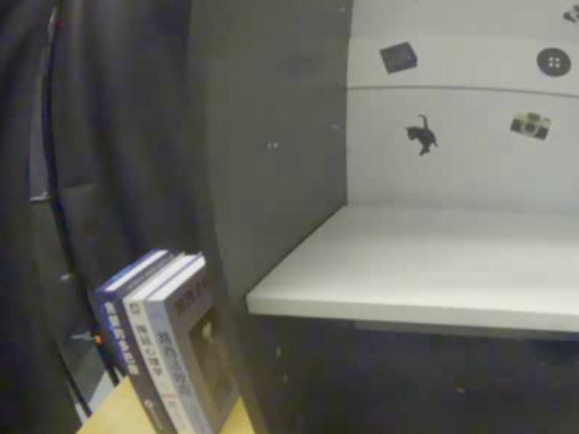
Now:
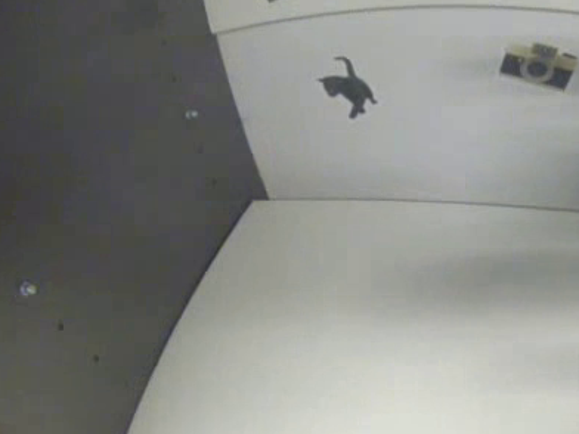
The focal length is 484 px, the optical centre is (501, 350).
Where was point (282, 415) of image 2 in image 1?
[392, 261]
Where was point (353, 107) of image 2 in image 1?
[423, 147]
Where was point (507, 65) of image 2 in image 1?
[513, 125]
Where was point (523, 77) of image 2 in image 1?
[522, 132]
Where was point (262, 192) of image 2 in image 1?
[351, 199]
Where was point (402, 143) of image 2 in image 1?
[449, 171]
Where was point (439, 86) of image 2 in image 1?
[475, 136]
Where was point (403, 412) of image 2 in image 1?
[470, 261]
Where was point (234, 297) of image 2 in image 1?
[345, 231]
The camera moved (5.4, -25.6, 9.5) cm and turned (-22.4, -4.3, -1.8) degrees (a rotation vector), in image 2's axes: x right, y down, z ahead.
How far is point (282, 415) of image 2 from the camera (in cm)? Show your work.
Same point in image 1: (392, 261)
Lens distortion: too large to triangulate
Depth by eye ≈ 22.3 cm
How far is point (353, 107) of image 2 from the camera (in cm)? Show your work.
Same point in image 1: (423, 147)
Lens distortion: too large to triangulate
Depth by eye ≈ 27.3 cm
